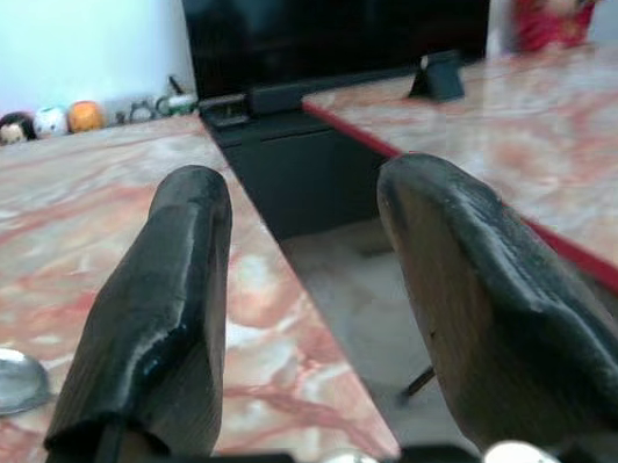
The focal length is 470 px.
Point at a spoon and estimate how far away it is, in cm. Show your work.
Position in the image: (2, 381)
Edges: (5, 349), (5, 414)
Apparent size = 414 − 349 = 65 px
Physical size ≈ 3.8 cm
Distance from the camera = focal length × physical size / apparent size = 470 × 3.8 / 65 = 27.5 cm
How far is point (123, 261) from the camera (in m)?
0.072
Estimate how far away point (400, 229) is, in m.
0.093
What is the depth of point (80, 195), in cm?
58.8
